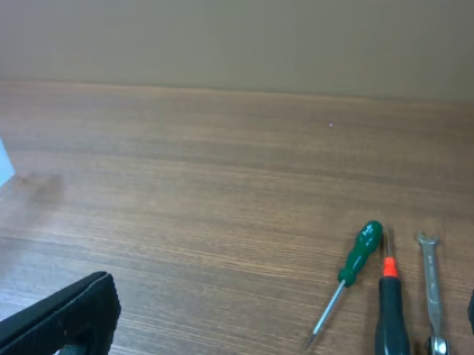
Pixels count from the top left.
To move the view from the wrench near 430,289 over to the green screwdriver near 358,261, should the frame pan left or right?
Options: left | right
left
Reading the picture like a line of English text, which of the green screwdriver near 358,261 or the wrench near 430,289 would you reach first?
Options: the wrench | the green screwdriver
the green screwdriver
